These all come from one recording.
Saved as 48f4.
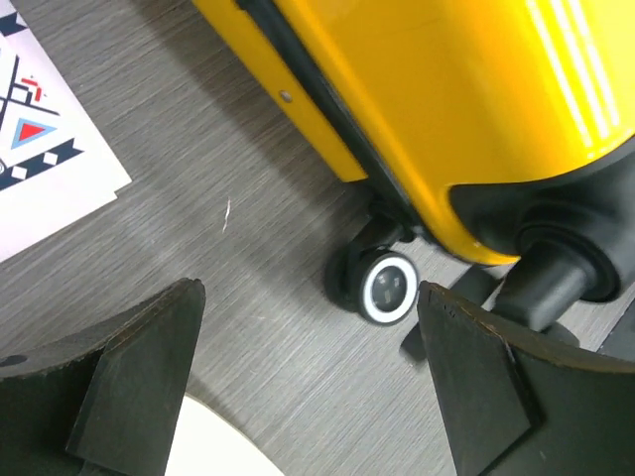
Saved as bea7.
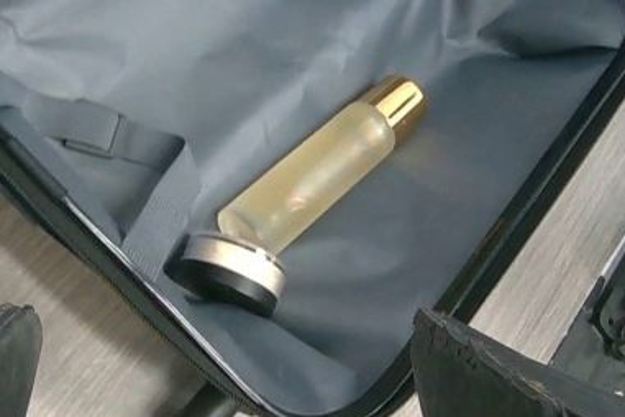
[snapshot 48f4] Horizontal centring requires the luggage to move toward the left.
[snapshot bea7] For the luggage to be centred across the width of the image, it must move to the right.
